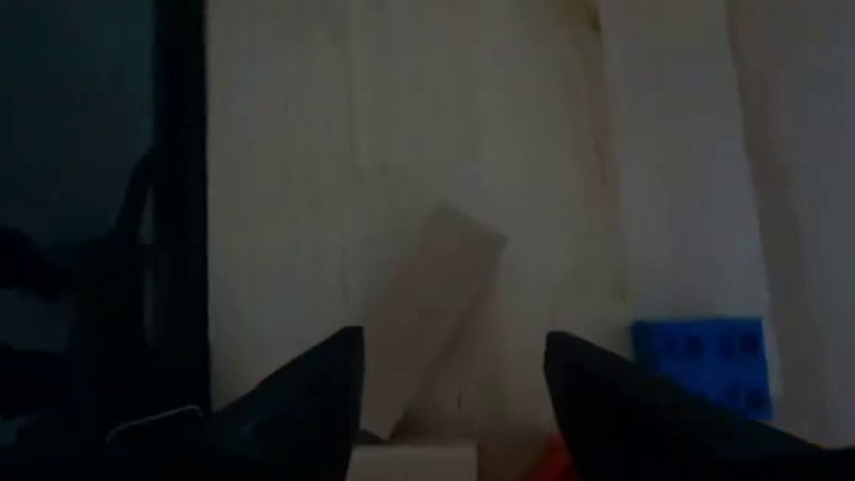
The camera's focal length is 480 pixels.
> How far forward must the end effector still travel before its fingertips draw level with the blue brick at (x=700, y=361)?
0.023 m from the fingertips.
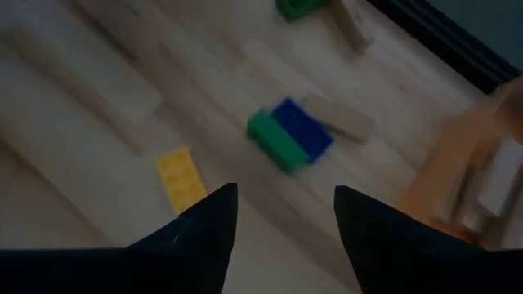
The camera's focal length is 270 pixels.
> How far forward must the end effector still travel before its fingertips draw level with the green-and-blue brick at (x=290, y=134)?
0.143 m from the fingertips.
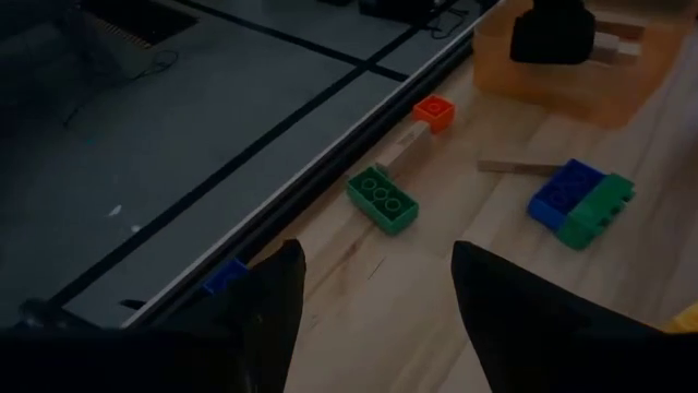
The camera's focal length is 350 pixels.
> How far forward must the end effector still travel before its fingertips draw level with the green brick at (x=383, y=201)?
0.193 m from the fingertips.
